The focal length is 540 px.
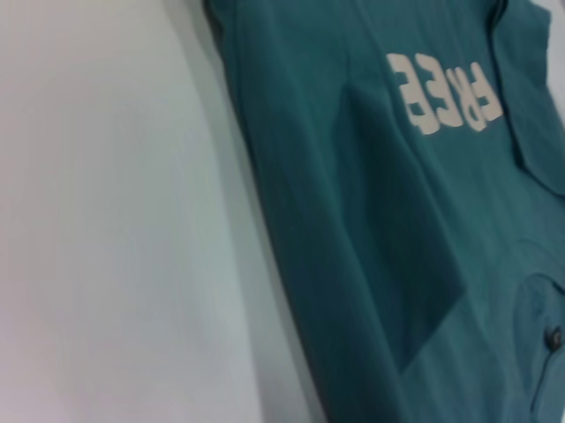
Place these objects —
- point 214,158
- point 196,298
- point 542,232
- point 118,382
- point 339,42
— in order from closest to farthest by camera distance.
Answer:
point 118,382, point 196,298, point 214,158, point 339,42, point 542,232

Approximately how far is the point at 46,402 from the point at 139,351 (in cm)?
2.8

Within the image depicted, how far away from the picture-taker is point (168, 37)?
20.6cm

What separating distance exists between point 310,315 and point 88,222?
8.4cm

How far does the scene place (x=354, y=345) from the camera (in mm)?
187

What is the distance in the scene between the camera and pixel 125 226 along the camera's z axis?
0.543 ft

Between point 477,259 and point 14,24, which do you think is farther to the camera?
point 477,259

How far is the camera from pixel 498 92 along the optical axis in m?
0.447

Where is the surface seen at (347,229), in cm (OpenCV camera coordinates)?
(3.1, 0.6, 23.4)

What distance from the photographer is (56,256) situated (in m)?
0.147

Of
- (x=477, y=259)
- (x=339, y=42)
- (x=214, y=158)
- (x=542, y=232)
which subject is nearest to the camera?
(x=214, y=158)

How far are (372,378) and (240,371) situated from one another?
0.148 ft

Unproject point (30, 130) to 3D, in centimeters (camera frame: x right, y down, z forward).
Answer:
(-7.0, -2.4, 15.5)

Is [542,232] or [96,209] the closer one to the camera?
[96,209]

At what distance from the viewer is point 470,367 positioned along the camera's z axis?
0.866 feet

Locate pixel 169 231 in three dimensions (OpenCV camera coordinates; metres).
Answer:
(-0.035, 0.005, 0.176)

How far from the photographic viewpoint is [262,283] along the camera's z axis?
196 millimetres

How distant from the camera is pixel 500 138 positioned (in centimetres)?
41.4

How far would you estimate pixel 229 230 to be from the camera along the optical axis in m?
0.194

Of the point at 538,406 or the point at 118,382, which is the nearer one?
the point at 118,382

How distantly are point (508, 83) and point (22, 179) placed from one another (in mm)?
430

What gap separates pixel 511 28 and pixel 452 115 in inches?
7.09

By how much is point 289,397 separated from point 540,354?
216 millimetres
